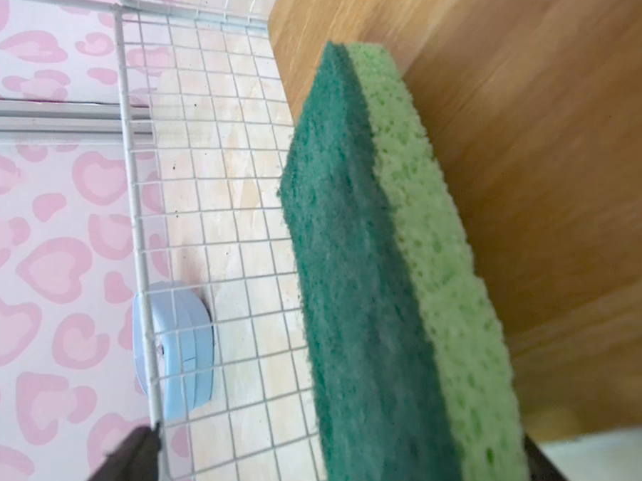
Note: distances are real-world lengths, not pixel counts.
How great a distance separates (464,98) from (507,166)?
2.2 centimetres

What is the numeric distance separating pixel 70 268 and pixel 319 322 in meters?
0.530

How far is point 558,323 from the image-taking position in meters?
0.110

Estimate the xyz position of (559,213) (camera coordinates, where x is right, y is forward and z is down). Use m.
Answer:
(0.052, 0.105, -0.006)

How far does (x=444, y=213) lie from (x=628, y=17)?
0.050m

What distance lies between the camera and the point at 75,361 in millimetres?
546

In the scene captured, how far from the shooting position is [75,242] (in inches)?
22.64

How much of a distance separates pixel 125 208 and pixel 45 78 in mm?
169

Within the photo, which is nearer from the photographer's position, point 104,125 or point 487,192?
point 487,192

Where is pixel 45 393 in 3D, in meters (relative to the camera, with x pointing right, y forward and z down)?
(-0.291, 0.527, 0.148)

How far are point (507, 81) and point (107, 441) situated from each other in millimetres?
562

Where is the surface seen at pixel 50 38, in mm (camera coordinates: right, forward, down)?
(-283, 478, -198)

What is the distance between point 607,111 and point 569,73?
1.1 centimetres

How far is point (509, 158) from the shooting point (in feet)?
0.377

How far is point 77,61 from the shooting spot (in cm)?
51.9

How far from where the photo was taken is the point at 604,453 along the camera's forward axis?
11.7 centimetres

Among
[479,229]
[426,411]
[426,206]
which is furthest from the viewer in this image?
[479,229]

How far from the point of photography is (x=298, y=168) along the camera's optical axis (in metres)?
0.143

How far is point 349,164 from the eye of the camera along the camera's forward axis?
11.3cm

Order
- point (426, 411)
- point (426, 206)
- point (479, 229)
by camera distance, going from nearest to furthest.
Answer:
point (426, 411) → point (426, 206) → point (479, 229)

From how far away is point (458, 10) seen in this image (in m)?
0.122

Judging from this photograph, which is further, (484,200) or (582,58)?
(484,200)

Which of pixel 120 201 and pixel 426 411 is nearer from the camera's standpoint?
pixel 426 411
